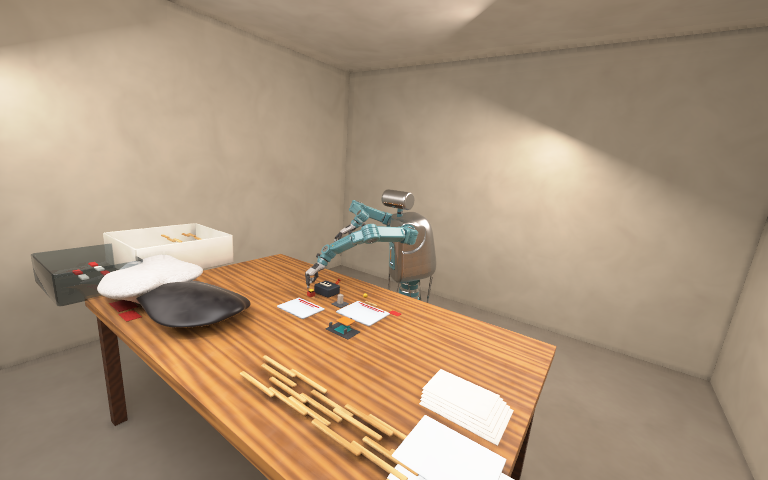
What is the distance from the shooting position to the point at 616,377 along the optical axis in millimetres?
2608

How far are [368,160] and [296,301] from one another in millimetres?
2865

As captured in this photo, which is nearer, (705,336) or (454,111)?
(705,336)

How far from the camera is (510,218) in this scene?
132.00 inches

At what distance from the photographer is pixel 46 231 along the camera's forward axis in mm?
2223

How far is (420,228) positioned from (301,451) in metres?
1.443

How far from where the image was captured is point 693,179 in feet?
8.296

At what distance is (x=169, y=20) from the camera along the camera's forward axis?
2556 millimetres

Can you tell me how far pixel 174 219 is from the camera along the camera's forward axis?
2.862m

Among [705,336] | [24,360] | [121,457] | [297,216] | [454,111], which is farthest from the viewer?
[297,216]

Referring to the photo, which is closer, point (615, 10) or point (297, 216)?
point (615, 10)

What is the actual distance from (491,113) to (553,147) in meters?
0.695

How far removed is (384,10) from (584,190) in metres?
2.247

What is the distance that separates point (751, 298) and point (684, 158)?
3.588ft

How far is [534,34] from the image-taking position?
8.625ft

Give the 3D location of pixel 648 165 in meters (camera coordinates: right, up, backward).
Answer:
(2.148, 0.605, -2.669)

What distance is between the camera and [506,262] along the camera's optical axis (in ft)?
11.292

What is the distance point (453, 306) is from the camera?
12.139 feet

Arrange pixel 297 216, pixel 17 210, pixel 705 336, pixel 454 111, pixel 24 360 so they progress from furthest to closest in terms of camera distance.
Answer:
pixel 297 216 → pixel 454 111 → pixel 705 336 → pixel 24 360 → pixel 17 210

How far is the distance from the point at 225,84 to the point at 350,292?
93.13 inches

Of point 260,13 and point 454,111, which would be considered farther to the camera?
point 454,111

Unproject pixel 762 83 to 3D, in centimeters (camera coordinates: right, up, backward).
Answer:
(260.2, 107.6, -225.9)

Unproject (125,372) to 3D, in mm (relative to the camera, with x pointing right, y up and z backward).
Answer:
(-1760, -902, -2238)
